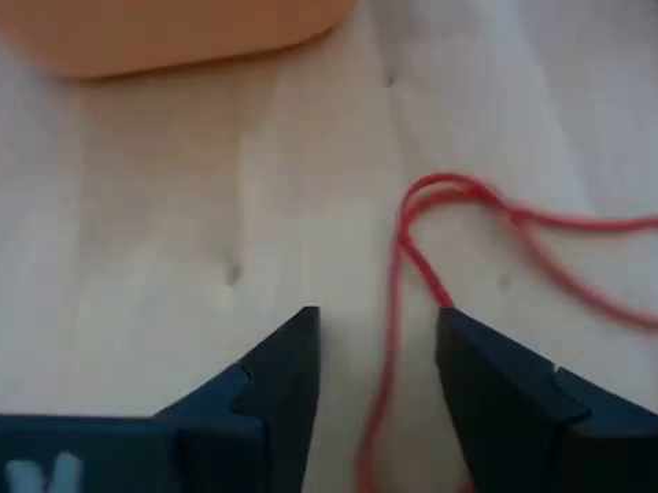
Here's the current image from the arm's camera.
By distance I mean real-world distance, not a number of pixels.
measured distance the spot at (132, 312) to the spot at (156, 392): 0.022 m
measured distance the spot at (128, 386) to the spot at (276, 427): 0.064 m
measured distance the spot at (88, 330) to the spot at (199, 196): 0.046 m
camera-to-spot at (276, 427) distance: 0.062 m
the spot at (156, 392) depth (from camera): 0.108 m
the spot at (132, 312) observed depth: 0.116 m
